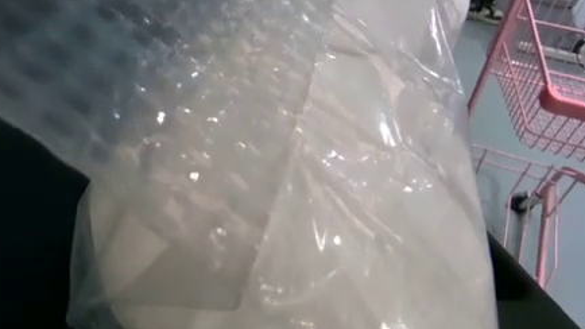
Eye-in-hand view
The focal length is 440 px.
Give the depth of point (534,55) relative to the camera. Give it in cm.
95.2 cm

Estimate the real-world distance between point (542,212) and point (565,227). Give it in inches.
5.1 in

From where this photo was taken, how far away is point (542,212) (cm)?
146.1 cm

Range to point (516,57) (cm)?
103.2 cm

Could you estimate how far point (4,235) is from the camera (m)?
0.234 m

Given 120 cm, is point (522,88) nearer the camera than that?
Yep

